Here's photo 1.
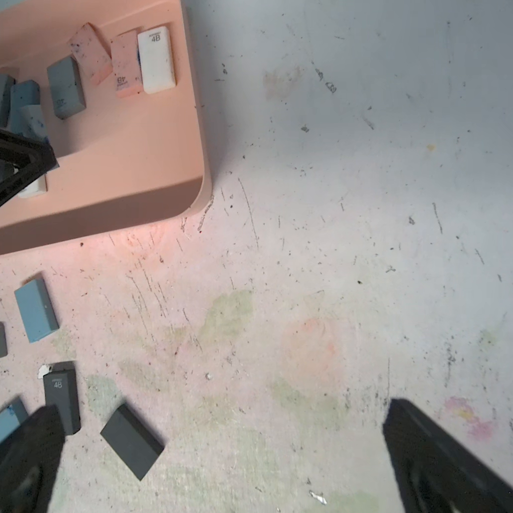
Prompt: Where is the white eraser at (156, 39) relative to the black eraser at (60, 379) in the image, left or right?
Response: right

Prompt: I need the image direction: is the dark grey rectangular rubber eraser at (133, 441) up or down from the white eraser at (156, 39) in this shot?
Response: down

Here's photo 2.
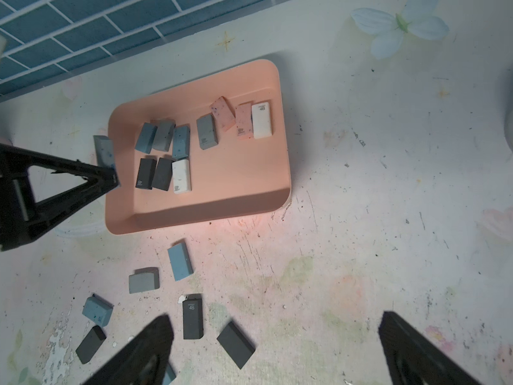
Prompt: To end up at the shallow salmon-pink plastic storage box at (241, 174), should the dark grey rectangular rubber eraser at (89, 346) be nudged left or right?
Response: right

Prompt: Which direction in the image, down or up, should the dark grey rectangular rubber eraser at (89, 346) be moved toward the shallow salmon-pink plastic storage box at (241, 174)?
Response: up

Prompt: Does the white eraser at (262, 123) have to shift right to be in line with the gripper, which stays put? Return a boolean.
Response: true

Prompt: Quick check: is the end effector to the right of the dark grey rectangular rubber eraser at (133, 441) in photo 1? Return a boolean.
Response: true

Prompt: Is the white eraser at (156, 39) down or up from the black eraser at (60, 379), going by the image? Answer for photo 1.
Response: up

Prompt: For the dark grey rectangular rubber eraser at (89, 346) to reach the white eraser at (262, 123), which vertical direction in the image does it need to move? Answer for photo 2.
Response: up

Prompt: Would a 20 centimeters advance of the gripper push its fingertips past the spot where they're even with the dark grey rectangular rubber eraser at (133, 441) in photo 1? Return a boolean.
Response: true

